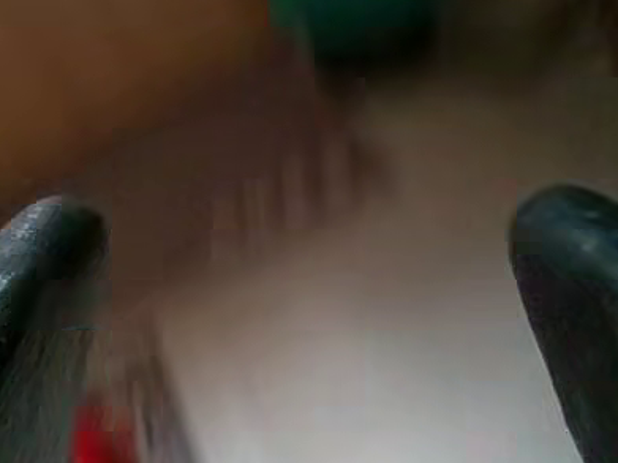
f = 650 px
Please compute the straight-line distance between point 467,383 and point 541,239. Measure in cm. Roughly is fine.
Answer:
About 76 centimetres.
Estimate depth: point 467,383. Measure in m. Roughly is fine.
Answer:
About 0.81 metres.
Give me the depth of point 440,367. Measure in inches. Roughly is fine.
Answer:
Roughly 33 inches from the viewpoint.
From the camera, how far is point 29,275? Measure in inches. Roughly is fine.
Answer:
The depth is 3 inches.
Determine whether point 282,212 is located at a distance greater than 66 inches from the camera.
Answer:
no
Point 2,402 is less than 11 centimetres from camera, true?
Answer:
yes
